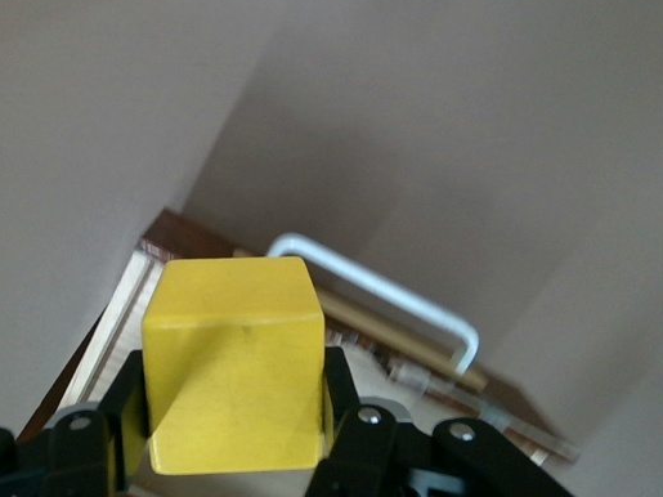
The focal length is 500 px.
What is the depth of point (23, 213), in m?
0.478
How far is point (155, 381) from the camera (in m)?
0.136
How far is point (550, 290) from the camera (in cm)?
49.3
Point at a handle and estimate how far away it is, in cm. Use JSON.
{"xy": [376, 289], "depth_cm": 34.0}
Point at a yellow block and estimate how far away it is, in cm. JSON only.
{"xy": [231, 361], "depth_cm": 13.6}
